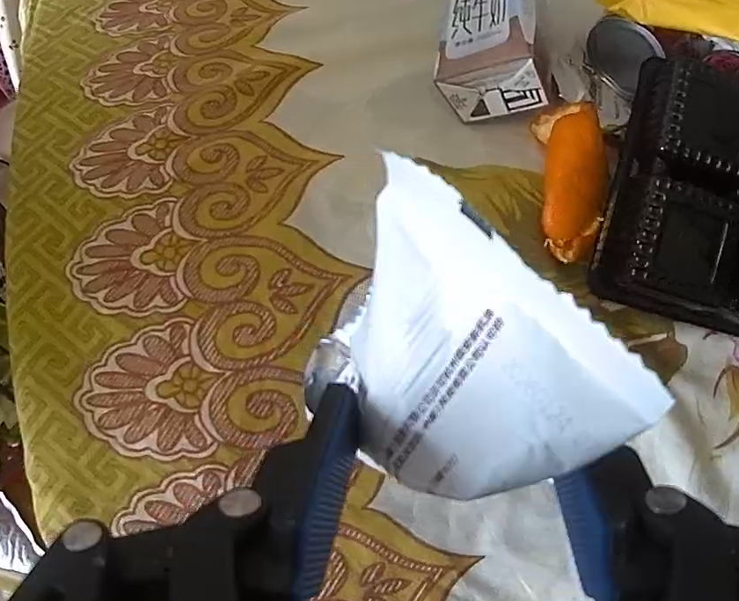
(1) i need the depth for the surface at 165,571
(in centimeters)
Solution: It's 7.2 cm away.
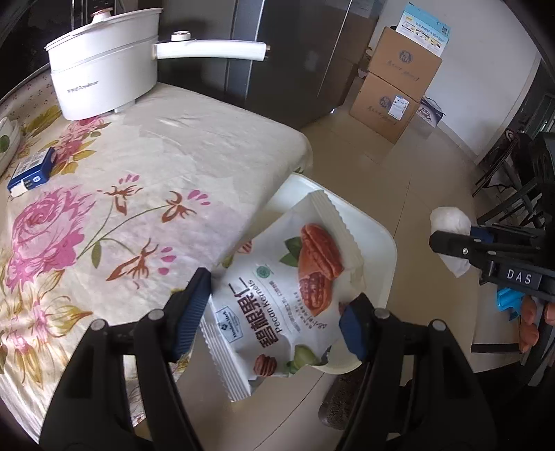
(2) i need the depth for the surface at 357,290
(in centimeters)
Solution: It's 9.4 cm away.
